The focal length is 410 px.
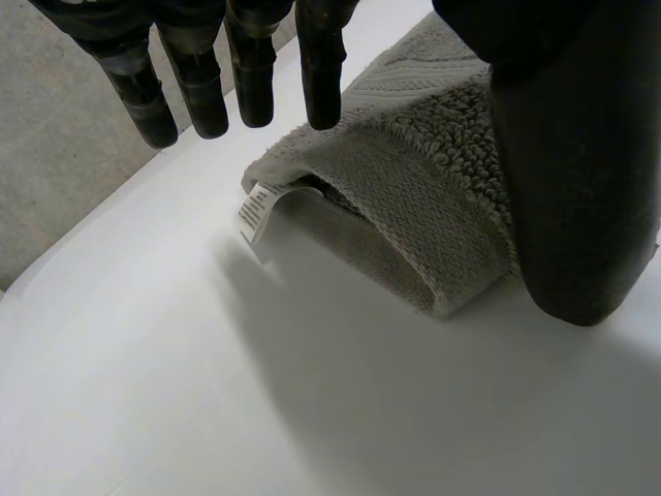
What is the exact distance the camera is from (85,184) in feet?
1.877

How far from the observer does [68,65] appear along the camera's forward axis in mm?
521

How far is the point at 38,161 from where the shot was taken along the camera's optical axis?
0.539 metres

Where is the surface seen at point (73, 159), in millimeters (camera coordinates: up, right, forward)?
(127, -357, 557)

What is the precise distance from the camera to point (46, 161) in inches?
21.39

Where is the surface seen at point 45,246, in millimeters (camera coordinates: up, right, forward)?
(7, -407, 573)

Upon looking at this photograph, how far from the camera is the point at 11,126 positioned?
0.514 m

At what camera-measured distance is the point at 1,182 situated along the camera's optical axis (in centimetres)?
52.8

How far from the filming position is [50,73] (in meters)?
0.515

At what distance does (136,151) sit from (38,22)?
18.1 centimetres

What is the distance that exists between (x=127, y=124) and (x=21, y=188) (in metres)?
0.163

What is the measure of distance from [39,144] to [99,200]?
10.0 centimetres

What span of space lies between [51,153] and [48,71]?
10.3 cm

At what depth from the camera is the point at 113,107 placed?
0.558 metres

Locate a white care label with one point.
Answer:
[255, 212]
